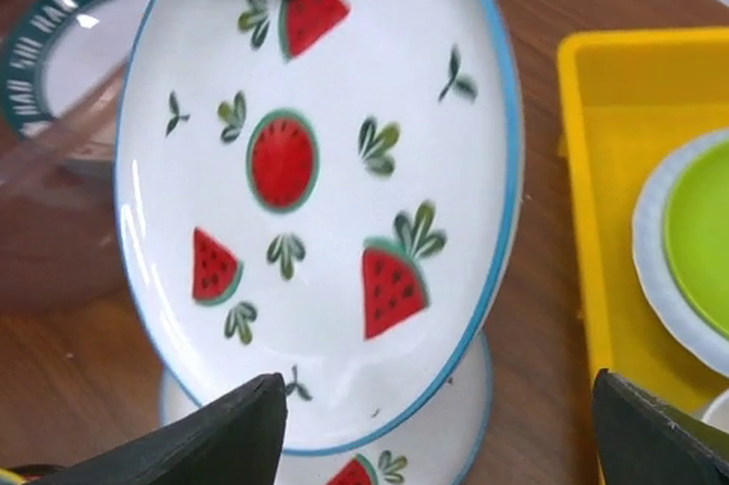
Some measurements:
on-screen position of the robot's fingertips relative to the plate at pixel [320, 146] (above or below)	below
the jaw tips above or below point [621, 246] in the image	below
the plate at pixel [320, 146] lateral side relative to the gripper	left
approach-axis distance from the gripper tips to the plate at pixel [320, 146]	110 millimetres
